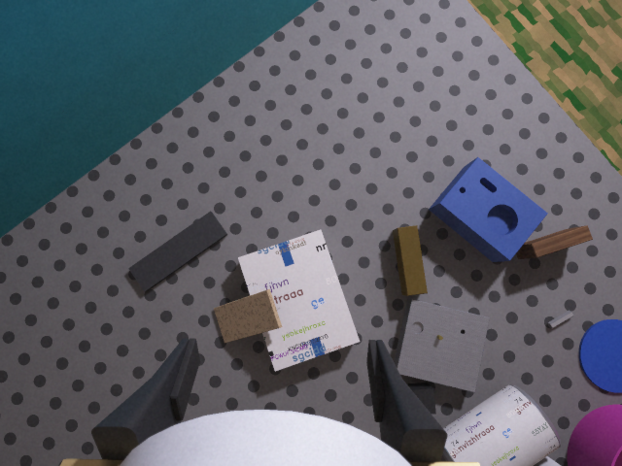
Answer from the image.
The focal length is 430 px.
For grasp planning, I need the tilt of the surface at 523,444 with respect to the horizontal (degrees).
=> 2
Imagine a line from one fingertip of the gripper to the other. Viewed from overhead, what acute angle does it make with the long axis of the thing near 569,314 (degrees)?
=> 30
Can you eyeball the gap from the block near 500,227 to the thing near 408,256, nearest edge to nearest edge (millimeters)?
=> 32
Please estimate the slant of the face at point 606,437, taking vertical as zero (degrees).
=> 5
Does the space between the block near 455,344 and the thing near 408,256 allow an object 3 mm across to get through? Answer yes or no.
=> yes
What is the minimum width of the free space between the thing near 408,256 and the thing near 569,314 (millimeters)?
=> 155
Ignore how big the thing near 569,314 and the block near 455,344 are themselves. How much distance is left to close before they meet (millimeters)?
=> 77
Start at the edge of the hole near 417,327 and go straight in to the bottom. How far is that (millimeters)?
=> 3
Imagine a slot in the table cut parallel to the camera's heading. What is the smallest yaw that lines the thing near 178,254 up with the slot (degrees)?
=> 54
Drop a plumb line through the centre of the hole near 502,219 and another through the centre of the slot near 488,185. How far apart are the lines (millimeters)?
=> 42
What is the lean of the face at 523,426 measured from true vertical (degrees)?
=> 68
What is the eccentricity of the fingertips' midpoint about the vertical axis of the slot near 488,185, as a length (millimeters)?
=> 247
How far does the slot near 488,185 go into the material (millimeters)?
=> 12
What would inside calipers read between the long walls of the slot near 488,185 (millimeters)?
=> 9
